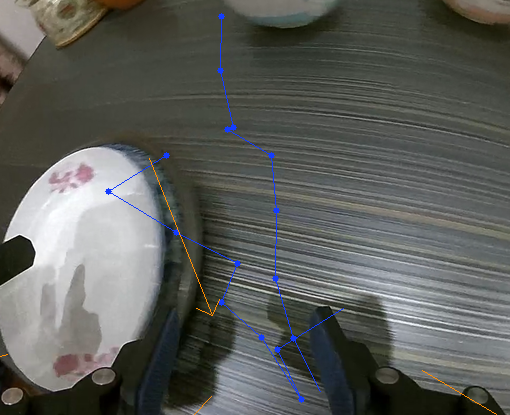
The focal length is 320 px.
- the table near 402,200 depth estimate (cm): 17
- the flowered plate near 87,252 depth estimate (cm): 21
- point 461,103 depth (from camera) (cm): 18
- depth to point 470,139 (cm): 17
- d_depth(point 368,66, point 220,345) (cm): 4
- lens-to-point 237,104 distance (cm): 23
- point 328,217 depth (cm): 18
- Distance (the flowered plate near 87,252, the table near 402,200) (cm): 21
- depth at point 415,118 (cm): 19
